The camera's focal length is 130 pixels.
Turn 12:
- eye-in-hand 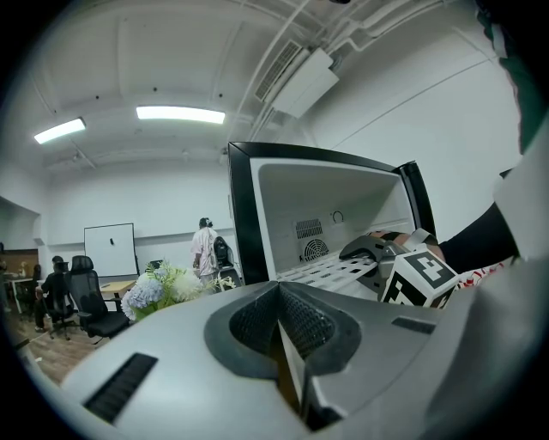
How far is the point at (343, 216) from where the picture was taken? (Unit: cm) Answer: About 42 centimeters
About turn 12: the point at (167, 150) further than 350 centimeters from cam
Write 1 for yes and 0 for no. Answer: 0
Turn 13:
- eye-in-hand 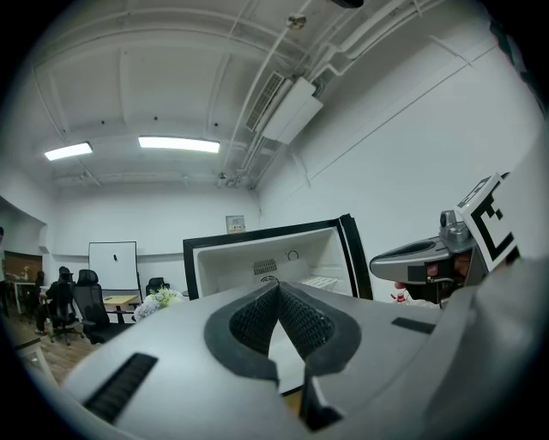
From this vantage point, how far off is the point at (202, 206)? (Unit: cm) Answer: About 278 centimeters
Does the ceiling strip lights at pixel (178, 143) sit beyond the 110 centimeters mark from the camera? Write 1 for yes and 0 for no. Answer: 1
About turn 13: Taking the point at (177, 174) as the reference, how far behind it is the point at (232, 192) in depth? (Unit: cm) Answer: About 91 centimeters
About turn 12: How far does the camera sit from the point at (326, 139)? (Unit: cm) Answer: About 169 centimeters
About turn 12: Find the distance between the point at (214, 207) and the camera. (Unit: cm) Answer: About 263 centimeters
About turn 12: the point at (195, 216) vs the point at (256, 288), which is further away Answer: The point at (195, 216)
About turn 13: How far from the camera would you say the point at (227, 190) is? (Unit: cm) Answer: About 323 centimeters
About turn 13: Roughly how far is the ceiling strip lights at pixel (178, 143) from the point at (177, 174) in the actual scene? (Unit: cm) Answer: About 122 centimeters
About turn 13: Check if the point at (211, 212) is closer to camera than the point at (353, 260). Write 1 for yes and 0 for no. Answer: 0
